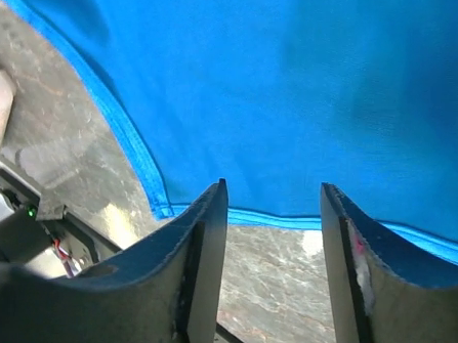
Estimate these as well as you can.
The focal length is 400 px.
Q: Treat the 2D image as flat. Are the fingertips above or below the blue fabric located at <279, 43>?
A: Below.
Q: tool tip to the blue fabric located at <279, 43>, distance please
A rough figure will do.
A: Roughly 67 millimeters.
